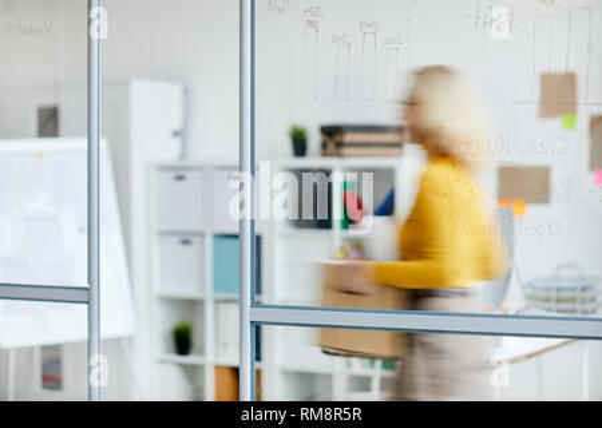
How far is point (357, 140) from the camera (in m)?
4.027
